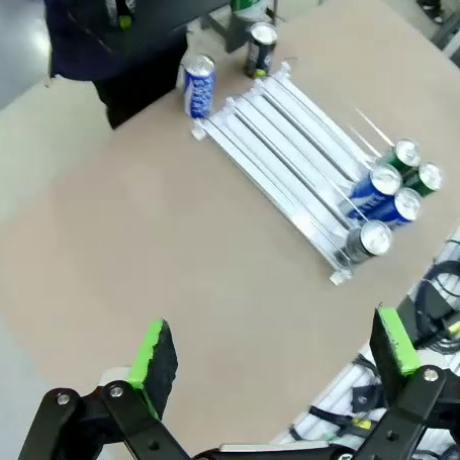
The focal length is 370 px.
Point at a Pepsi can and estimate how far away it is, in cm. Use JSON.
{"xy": [400, 211], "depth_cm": 51.7}
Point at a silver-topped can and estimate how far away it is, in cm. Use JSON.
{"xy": [425, 181], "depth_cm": 53.6}
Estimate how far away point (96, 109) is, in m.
1.612
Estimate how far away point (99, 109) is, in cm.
161.4
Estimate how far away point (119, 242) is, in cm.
58.7
